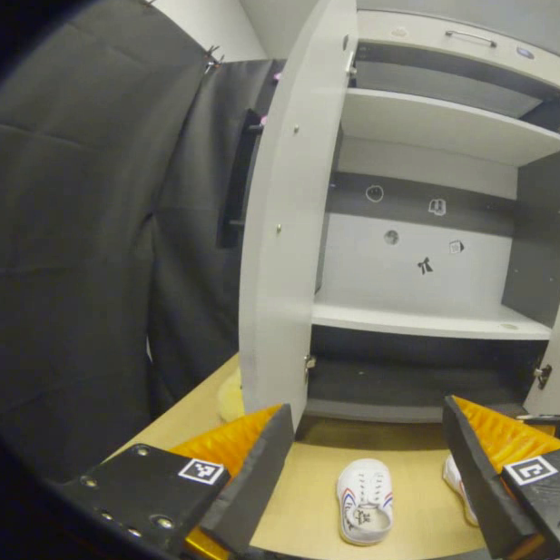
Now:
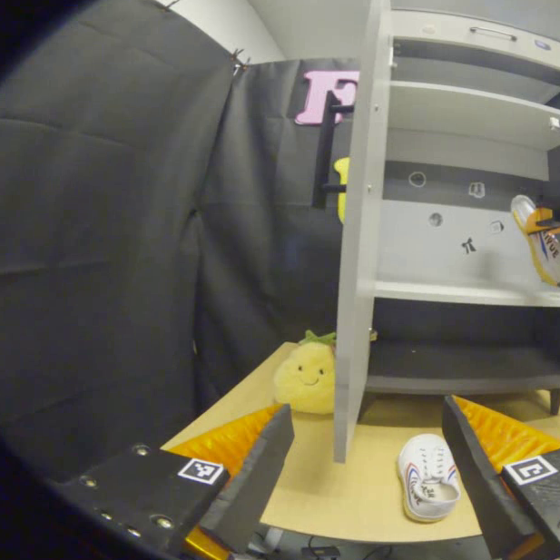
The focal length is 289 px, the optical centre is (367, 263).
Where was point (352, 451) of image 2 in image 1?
[291, 473]
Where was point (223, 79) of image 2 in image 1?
[193, 77]
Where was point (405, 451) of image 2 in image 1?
[344, 475]
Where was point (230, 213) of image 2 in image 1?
[185, 219]
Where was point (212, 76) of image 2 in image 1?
[182, 75]
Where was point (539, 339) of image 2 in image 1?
[497, 363]
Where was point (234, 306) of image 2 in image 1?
[187, 314]
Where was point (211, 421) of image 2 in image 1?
[159, 434]
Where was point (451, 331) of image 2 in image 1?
[402, 352]
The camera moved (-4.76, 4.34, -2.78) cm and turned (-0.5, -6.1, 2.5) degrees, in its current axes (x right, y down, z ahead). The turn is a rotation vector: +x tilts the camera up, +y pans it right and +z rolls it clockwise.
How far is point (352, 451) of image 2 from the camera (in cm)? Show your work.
Same point in image 1: (291, 473)
Lens distortion: too large to triangulate
Estimated depth ≈ 41.4 cm
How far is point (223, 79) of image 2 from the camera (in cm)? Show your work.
Same point in image 1: (193, 77)
Lens distortion: too large to triangulate
Estimated depth ≈ 83.5 cm
